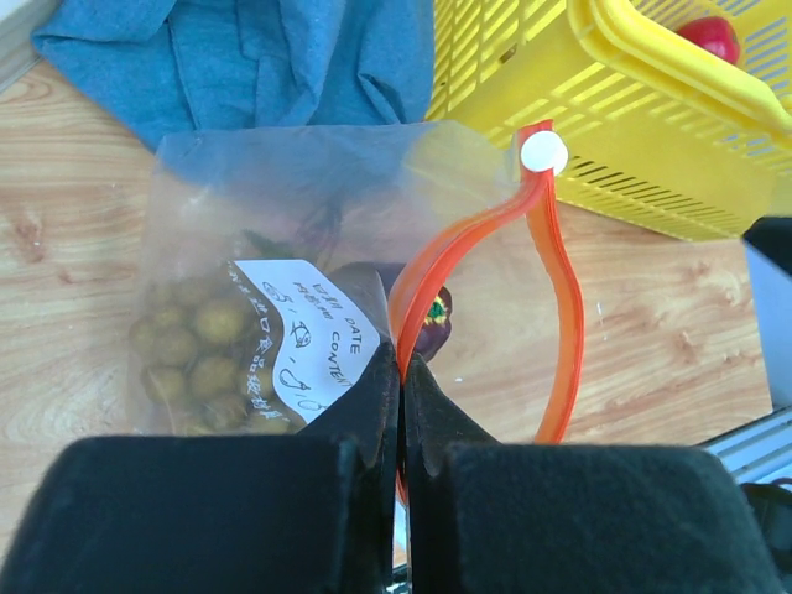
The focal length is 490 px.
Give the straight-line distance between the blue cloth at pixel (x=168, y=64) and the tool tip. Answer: The blue cloth at pixel (x=168, y=64) is 0.294m away.
